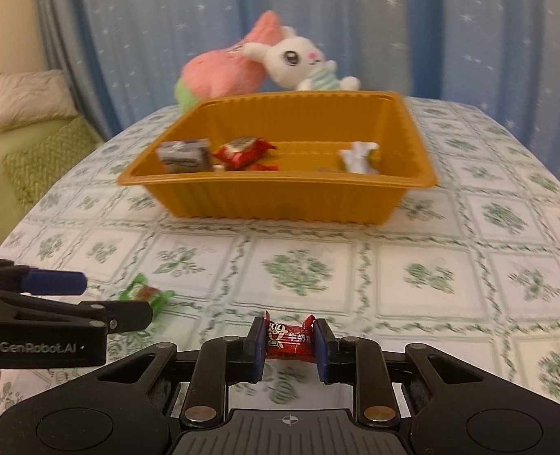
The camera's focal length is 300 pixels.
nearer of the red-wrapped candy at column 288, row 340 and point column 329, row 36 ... red-wrapped candy at column 288, row 340
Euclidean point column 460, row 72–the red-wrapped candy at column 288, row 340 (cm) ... 75.3
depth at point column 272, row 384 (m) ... 0.159
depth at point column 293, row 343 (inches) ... 4.9
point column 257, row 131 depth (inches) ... 16.0
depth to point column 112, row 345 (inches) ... 7.4
